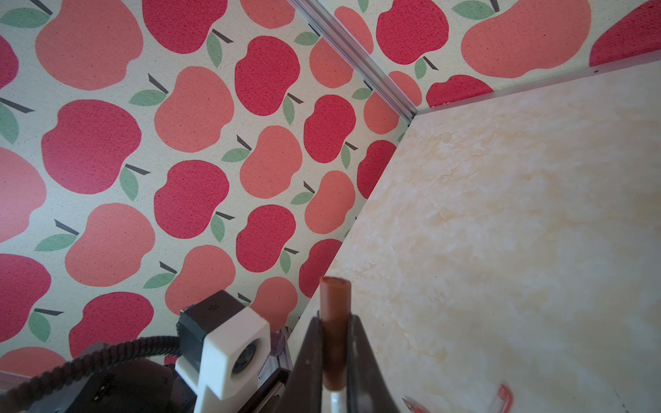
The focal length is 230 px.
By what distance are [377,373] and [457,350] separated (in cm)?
31.4

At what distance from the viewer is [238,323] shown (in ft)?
0.447

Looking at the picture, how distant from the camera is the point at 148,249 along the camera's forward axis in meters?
0.541

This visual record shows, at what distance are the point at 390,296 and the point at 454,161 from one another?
279 millimetres

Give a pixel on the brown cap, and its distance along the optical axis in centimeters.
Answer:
(334, 322), 8.9 centimeters

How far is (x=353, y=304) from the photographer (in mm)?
497

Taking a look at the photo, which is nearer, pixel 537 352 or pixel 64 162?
pixel 537 352

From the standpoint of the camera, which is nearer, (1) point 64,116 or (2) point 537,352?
(2) point 537,352

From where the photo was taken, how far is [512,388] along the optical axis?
0.244 metres

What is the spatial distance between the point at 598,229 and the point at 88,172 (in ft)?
2.737

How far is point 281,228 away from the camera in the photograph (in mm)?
650

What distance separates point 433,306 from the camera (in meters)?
0.356

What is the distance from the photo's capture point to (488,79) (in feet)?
1.609

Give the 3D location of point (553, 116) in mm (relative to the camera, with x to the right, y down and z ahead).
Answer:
(335, -114, 353)

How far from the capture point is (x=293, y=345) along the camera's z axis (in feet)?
1.974

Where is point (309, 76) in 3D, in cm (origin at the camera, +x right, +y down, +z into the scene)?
(-6.6, -30.3, 62.4)

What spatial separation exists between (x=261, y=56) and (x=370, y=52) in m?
0.290

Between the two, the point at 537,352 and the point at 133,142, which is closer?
the point at 537,352
